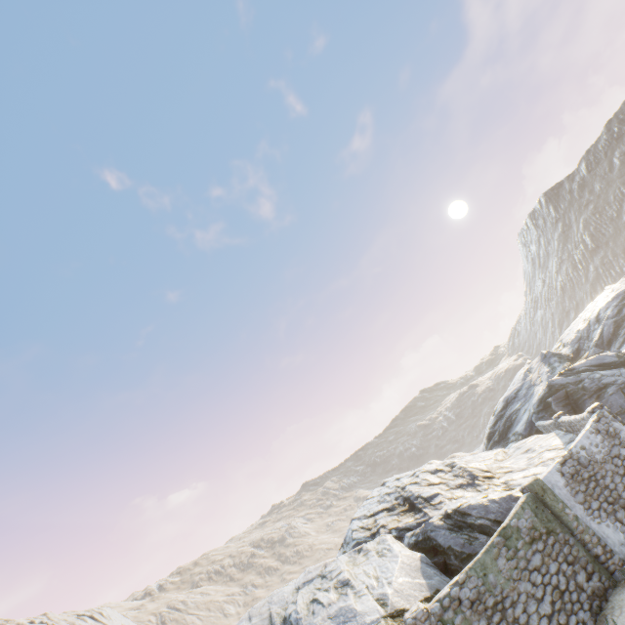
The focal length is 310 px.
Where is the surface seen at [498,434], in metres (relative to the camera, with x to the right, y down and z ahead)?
(18.84, 12.31, 31.64)

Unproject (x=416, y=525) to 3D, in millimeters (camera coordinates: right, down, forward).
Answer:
(5439, 11160, 16344)

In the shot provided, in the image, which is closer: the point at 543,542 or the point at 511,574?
the point at 511,574

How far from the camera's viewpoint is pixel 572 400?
2262 cm

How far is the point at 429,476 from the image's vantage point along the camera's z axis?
70.0 ft

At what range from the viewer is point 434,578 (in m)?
12.1

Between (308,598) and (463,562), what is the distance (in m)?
6.33

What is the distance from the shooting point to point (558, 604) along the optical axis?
9.36 metres

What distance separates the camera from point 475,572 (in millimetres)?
9680

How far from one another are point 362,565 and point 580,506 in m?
8.53

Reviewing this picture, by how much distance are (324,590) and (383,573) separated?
2.42 metres

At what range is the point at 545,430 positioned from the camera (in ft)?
76.7

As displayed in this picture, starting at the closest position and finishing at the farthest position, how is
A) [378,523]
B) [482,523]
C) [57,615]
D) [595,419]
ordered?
[482,523] → [595,419] → [378,523] → [57,615]

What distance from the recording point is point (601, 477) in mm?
12086

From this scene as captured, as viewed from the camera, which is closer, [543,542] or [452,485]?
[543,542]

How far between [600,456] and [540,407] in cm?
1383

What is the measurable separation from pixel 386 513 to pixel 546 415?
15.0 m

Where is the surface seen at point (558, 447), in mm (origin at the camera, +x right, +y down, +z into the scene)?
(14319, 7885, 18219)

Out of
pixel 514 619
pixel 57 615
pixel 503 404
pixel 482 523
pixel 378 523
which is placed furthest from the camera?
pixel 57 615

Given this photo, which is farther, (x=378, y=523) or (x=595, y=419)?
(x=378, y=523)

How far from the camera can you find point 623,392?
20062mm

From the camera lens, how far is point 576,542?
34.5 feet

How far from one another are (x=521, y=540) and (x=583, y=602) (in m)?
1.96
